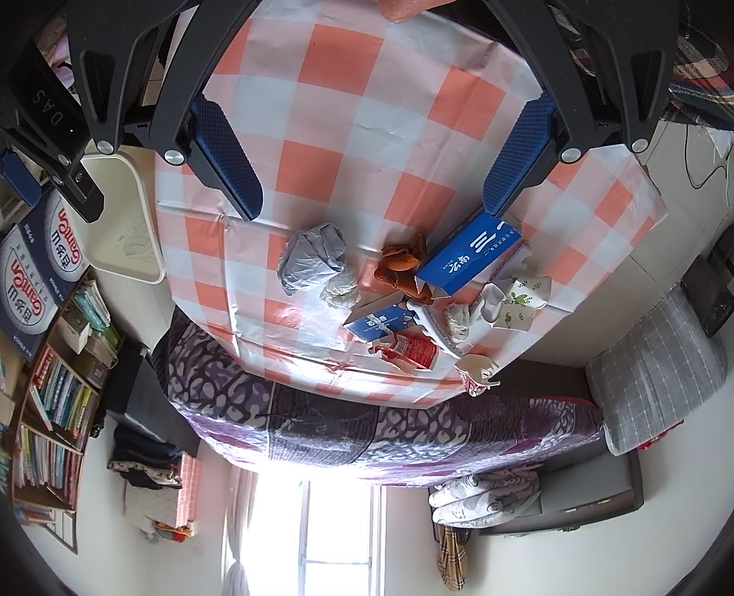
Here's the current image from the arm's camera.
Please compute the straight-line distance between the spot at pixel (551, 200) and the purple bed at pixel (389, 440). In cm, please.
My estimate is 64.1 centimeters.
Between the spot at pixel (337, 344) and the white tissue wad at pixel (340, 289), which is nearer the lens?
I'd say the white tissue wad at pixel (340, 289).
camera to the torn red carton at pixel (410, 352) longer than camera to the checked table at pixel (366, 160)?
yep
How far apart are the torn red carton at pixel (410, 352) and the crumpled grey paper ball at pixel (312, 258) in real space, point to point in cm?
The distance is about 21.3 centimeters.
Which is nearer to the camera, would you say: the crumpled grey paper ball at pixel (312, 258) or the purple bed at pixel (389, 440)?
The crumpled grey paper ball is nearer the lens.
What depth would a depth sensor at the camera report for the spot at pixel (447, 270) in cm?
The depth is 28.5 centimeters.
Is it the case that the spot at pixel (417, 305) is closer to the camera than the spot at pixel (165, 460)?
yep
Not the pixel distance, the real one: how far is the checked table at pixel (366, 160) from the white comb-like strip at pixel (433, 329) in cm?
Roughly 22.4 centimeters in a straight line.
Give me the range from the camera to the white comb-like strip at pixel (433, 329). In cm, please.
35.9 centimeters.
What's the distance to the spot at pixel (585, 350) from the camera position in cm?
Estimated at 98.9 centimeters.
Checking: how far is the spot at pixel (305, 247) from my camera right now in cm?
Depth: 26.8 centimeters.
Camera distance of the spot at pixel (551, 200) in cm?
24.9 centimeters, roughly.
